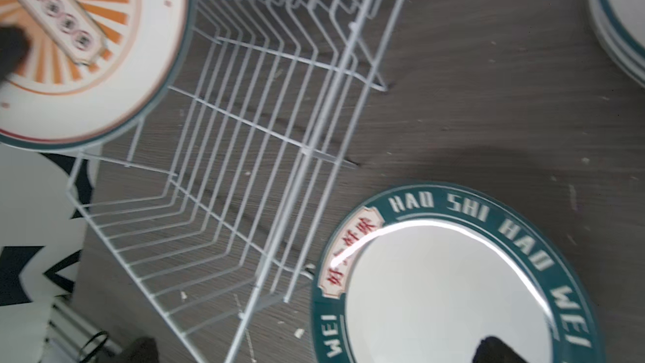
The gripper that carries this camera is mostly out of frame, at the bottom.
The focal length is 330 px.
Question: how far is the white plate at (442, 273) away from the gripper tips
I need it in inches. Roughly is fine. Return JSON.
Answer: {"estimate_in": 6}

